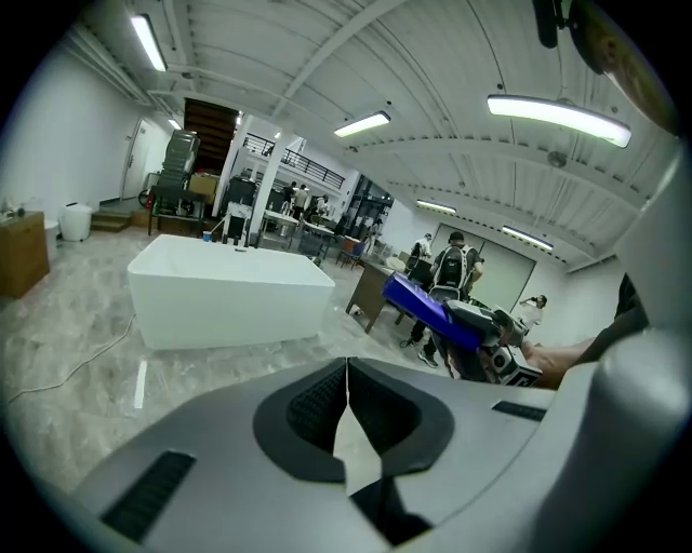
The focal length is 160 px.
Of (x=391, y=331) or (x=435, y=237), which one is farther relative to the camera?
(x=435, y=237)

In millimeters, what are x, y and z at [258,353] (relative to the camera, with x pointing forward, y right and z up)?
(1086, -645, -566)

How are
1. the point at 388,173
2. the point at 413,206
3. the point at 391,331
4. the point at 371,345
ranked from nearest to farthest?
the point at 371,345
the point at 391,331
the point at 388,173
the point at 413,206

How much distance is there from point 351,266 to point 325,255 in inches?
31.90

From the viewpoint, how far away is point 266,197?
9.771 feet

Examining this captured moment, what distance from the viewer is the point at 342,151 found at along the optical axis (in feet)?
11.224

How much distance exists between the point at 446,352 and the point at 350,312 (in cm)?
205.0

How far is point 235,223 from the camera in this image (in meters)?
2.525

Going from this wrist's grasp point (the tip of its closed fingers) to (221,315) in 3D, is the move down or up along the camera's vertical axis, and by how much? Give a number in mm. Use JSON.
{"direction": "down", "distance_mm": 185}

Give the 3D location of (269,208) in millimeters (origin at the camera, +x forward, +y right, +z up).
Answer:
(3230, -1636, 1530)

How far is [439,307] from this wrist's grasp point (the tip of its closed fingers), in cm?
17.1

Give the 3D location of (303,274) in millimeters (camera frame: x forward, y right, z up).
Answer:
(1334, -345, 32)

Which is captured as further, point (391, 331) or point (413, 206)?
point (413, 206)

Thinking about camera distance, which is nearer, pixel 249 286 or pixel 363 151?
pixel 249 286

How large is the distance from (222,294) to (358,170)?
446.7cm

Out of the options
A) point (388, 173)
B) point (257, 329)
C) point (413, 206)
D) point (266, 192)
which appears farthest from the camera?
point (413, 206)

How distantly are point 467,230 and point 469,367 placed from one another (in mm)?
5613

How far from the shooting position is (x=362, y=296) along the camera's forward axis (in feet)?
6.579

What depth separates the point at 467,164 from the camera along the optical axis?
1.997 m

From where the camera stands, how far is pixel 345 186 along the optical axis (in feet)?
16.787

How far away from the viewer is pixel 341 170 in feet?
16.667

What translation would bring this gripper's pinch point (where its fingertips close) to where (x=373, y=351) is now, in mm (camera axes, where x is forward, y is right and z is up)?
(1516, 295, -716)

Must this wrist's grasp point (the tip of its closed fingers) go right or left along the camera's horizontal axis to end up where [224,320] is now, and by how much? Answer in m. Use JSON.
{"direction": "left", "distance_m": 0.797}

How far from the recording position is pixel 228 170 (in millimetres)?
2584

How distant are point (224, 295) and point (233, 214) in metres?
2.366

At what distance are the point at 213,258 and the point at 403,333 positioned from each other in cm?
238.0

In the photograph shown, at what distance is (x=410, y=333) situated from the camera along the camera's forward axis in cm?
229.2
